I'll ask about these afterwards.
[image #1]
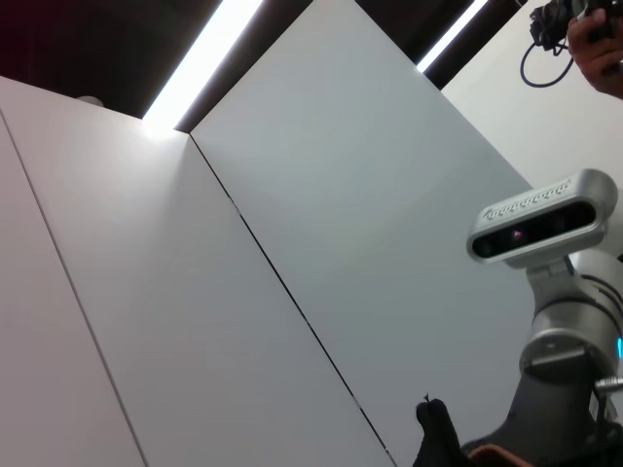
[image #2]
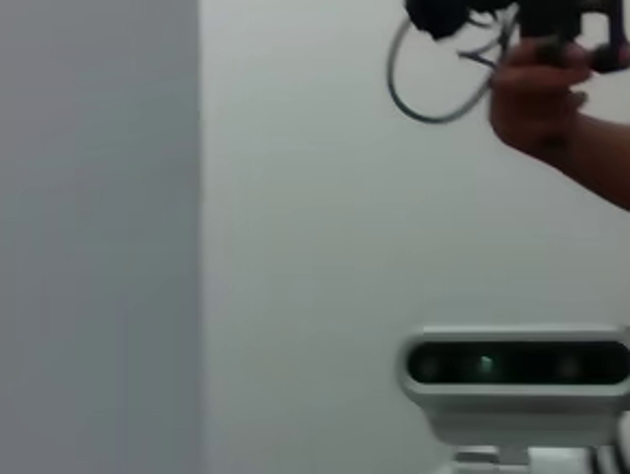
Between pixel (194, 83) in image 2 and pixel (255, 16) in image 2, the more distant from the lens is pixel (255, 16) in image 2.
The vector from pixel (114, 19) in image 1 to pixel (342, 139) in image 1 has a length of 180.0 cm.
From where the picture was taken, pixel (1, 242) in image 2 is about 84.6 cm away.
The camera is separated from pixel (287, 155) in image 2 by 172.1 cm.
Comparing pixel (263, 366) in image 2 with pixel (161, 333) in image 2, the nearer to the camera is pixel (161, 333) in image 2.
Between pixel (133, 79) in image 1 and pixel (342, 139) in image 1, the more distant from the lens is pixel (133, 79) in image 1.
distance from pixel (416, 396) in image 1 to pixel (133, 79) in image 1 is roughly 228.7 cm
